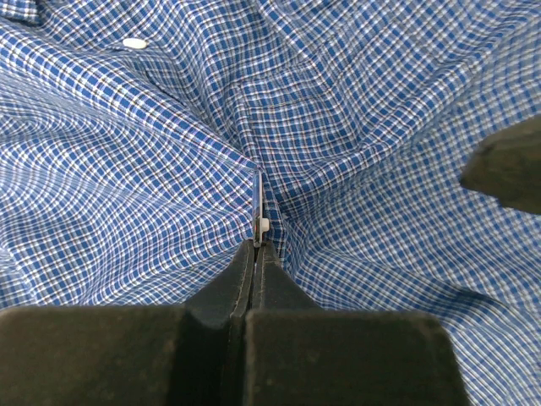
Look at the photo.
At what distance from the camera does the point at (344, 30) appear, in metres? 0.197
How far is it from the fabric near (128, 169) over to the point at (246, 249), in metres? 0.116
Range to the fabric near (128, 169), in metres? 0.205
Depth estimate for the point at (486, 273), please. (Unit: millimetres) 202
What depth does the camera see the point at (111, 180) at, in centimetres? 20.8
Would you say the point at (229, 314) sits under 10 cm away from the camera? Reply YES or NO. YES
